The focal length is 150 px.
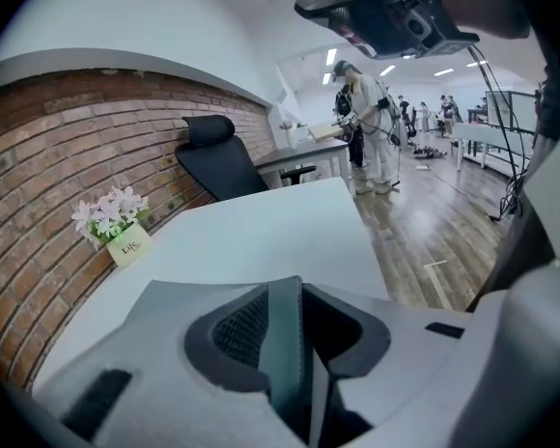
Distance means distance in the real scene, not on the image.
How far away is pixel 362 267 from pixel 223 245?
0.707 feet

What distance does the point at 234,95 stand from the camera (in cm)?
107.0

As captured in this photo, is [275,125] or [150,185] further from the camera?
[275,125]

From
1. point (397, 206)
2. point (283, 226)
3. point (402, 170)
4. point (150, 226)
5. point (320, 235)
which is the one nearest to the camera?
point (320, 235)

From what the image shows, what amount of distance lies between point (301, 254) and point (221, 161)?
2.350ft

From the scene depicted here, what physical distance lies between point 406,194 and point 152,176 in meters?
2.216

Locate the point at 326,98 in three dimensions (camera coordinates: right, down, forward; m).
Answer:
(1.536, -4.114, 3.734)

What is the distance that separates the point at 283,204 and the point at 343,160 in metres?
0.765

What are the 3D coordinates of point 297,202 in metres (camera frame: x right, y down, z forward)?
(0.038, -0.047, 0.309)

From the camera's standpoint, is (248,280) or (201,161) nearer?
(248,280)

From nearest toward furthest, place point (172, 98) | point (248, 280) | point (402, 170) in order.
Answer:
point (248, 280) < point (172, 98) < point (402, 170)

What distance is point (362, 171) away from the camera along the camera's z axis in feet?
7.687

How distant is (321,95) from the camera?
3700mm

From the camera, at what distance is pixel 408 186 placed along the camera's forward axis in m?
1.486

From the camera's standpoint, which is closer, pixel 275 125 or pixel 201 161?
pixel 201 161

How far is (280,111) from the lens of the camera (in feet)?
6.160

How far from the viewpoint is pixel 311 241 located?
19.6cm

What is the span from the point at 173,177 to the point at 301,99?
5214 mm

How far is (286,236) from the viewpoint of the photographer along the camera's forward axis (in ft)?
0.733

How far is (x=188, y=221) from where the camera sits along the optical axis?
0.409m

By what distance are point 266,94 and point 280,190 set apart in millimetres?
2040

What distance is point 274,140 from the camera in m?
2.072

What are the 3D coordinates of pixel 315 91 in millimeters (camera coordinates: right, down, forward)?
(1144, -4349, 3653)
